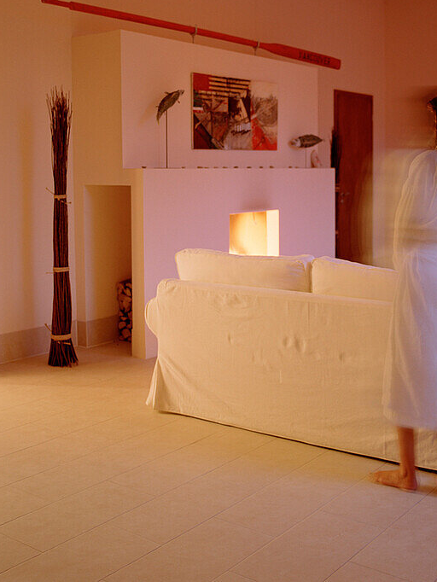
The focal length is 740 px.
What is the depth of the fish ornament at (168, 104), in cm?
561.3
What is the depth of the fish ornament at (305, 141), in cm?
724.2
